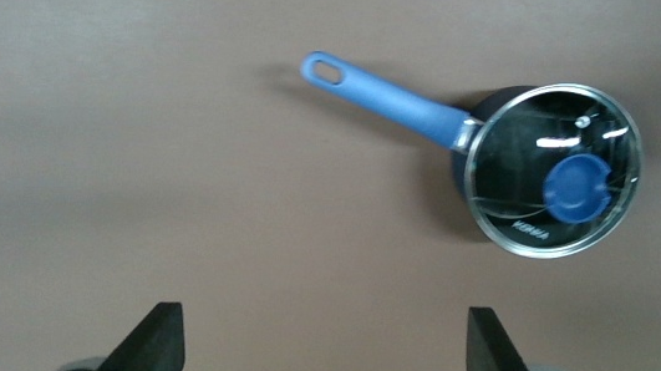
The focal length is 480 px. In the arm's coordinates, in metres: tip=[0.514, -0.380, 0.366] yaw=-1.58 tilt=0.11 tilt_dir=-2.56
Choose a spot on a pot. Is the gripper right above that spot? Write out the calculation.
Pot: at (553, 168)
Where the gripper would land: (326, 148)
Gap right in the image: about 0.195 m
Gap up in the image: about -0.001 m
Image right, in the arm's axes = (cos(yaw), sin(yaw)) = (cos(-1.58), sin(-1.58)) = (-0.009, -1.000)
Image up, in the arm's axes = (-sin(yaw), cos(yaw)) = (1.000, -0.009)
Move = gap right * image right + gap up * image up = 0.195 * (-0.009, -1.000) + (-0.001) * (1.000, -0.009) = (-0.003, -0.195) m
Goal = tip + move = (0.514, -0.380) + (-0.003, -0.195) = (0.511, -0.575) m
Length of the move = sqrt((-0.003)^2 + (-0.195)^2) = 0.195 m
Lined up (within 0.02 m)? 0.195 >= 0.02, so no
